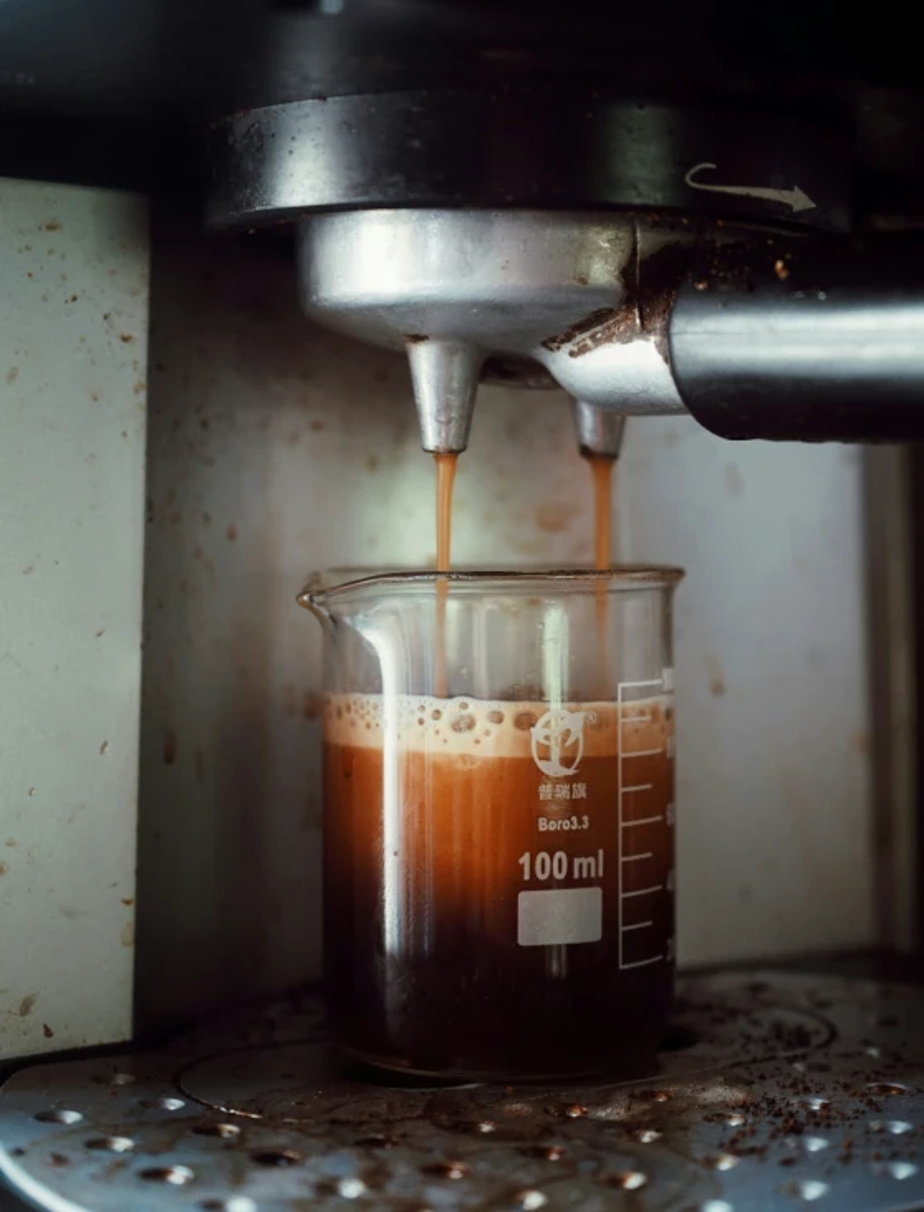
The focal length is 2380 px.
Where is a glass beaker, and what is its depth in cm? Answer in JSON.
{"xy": [499, 817], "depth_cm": 33.1}
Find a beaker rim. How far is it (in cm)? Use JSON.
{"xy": [487, 578], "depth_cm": 33.2}
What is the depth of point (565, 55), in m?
0.293
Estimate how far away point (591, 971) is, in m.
0.334
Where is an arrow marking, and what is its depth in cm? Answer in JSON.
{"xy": [752, 191], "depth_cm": 31.7}
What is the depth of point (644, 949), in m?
0.341
